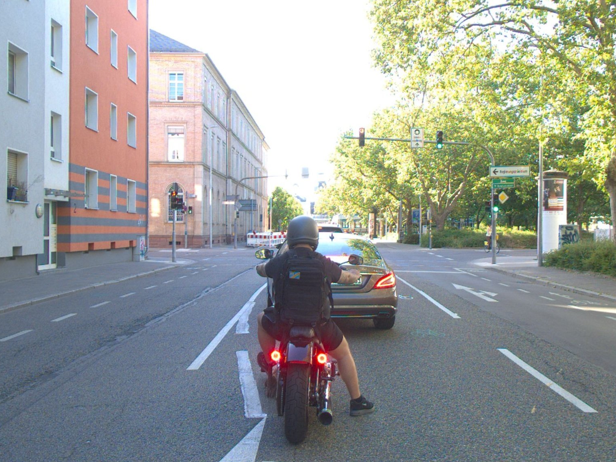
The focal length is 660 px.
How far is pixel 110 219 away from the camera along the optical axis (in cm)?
2625

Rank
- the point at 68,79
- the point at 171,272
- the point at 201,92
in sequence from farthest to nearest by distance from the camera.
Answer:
the point at 201,92, the point at 171,272, the point at 68,79

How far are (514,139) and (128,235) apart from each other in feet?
108

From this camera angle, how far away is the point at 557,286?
19212 mm

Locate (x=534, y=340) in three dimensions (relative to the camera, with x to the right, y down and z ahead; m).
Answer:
(3.19, 1.47, 9.12)

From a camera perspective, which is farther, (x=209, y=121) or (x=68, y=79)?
(x=209, y=121)

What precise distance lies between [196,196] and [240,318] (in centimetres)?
3780

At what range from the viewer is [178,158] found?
54.6 meters

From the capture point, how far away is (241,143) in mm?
68936

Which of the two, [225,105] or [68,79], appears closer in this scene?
[68,79]

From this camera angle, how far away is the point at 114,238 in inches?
1051

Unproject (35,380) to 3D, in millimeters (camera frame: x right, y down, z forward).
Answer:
(-2868, 1496, 7044)

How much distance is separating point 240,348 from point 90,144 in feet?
57.6

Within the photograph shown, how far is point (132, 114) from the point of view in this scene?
95.9 ft

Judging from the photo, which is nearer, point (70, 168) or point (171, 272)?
point (70, 168)

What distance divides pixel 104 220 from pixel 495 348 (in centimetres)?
1990

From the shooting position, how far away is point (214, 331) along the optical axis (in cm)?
1000

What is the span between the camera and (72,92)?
22.3 metres

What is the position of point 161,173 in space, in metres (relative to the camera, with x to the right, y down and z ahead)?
(-10.71, -4.04, 48.62)

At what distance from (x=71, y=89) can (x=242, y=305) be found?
40.9 feet

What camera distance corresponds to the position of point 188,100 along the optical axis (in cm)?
4854

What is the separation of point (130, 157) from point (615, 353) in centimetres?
2400

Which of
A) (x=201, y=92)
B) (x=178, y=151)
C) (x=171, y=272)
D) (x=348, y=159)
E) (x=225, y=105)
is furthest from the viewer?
(x=348, y=159)
